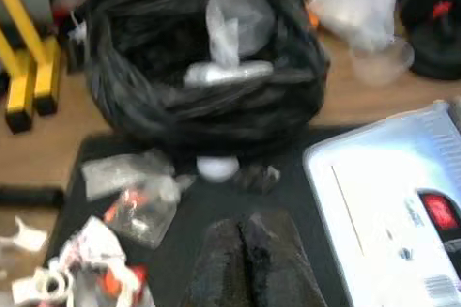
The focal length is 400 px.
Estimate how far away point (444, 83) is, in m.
1.09
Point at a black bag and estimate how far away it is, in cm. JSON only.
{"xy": [145, 20], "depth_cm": 90.3}
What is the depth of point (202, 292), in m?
0.07
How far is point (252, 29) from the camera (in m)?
0.91
